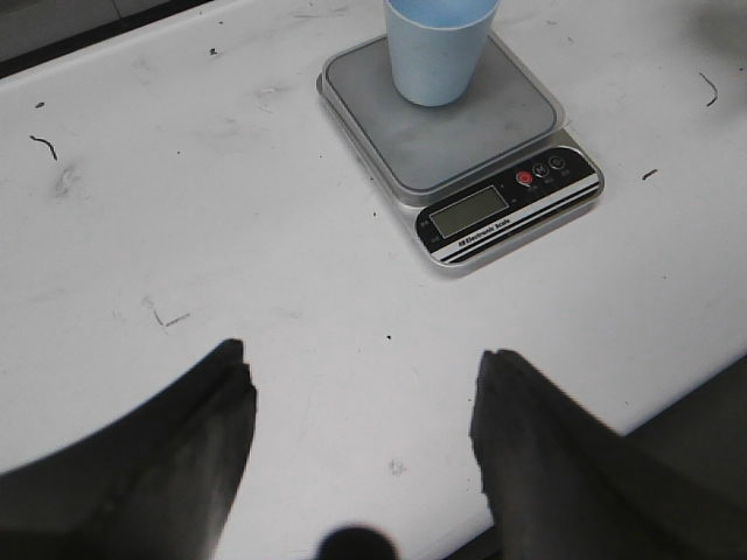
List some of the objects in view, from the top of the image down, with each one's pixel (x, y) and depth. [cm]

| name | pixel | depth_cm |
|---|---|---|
| light blue cup | [435, 47] | 35.9 |
| digital kitchen scale | [483, 174] | 41.0 |

